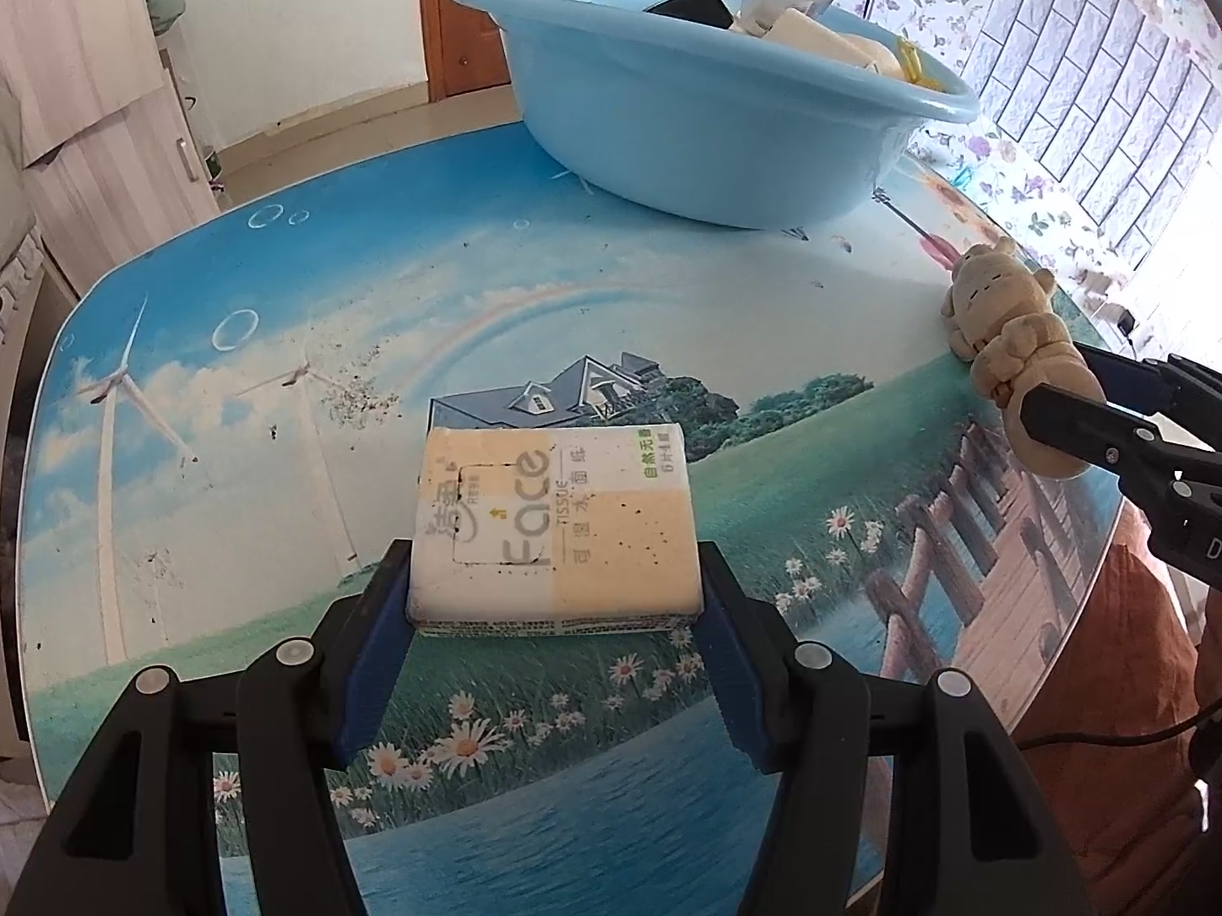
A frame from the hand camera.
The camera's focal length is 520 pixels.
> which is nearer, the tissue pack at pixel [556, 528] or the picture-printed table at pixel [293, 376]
The tissue pack.
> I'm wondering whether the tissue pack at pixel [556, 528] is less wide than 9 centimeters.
Yes.
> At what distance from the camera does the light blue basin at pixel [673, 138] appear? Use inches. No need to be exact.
About 6 inches.
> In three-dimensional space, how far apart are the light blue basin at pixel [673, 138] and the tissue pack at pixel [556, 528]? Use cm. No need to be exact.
About 14 centimeters.
